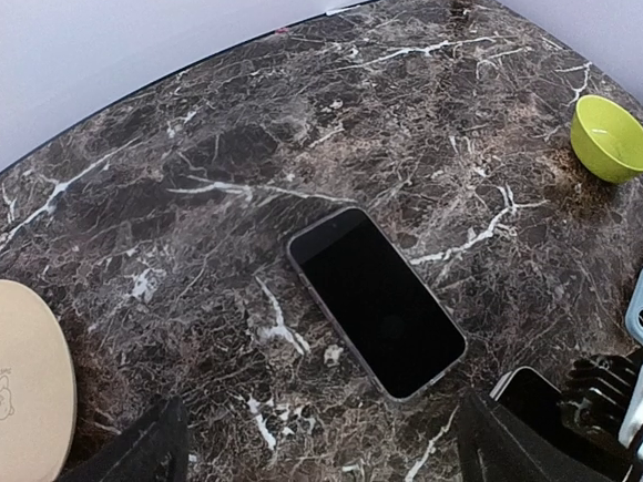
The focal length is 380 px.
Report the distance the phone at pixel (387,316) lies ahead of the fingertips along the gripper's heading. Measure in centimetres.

14.9 centimetres.

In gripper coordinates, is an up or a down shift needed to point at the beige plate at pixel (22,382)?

Down.

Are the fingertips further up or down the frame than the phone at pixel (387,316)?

Down.

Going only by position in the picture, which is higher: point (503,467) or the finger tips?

The finger tips.

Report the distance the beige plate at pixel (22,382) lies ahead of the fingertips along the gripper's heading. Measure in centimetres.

8.9 centimetres.

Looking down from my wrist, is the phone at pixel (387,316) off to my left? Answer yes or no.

No.

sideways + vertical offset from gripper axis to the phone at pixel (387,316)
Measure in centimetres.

Right 4.8 centimetres; down 8.4 centimetres.

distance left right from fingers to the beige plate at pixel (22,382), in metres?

Left 0.243 metres.

